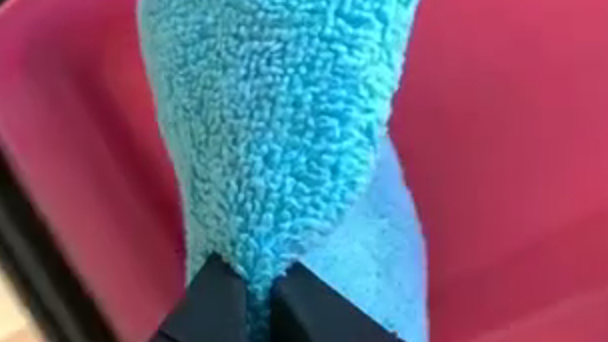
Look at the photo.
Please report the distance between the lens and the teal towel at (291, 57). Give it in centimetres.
Approximately 10.3 centimetres.
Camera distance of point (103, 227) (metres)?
Roughly 0.219 metres from the viewpoint.
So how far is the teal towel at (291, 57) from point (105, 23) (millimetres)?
~144 millimetres
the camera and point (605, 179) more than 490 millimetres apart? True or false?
false
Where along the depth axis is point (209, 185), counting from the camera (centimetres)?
Roughly 10.3 centimetres.
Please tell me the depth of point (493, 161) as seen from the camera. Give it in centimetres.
Approximately 22.8 centimetres.
